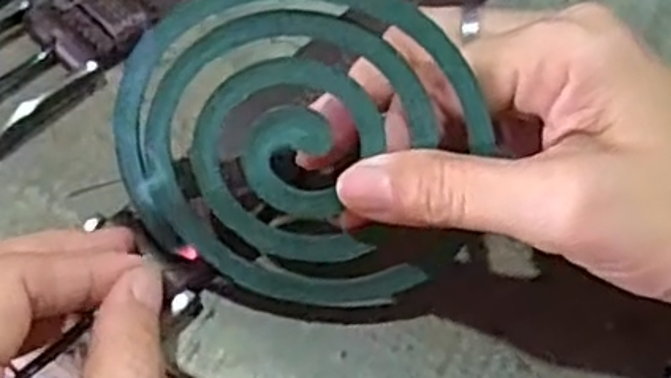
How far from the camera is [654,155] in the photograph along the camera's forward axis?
8.37 inches

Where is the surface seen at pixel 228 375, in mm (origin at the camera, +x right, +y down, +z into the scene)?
(-30, 52, 265)

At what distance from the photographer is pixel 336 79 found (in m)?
0.237

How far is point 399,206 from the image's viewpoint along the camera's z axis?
23.4cm

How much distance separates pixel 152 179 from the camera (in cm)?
25.2

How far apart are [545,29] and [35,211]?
6.55 inches

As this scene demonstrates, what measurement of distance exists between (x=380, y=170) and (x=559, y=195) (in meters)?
0.048

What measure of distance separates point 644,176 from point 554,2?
0.146 meters

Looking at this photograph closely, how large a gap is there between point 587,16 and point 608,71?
1.5 centimetres

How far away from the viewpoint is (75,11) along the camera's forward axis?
32.1cm

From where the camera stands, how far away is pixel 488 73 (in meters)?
0.229

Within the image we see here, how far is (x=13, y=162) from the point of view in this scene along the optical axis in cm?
30.2

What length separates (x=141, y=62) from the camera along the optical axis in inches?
9.43

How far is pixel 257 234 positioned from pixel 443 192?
58mm

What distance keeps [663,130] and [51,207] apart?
184 millimetres

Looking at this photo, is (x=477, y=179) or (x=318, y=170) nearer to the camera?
(x=477, y=179)

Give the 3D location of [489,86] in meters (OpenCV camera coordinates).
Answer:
(0.039, -0.026, 0.230)

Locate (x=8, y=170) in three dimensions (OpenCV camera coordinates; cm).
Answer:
(-10.5, -0.6, 30.1)

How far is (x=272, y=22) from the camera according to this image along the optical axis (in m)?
0.232
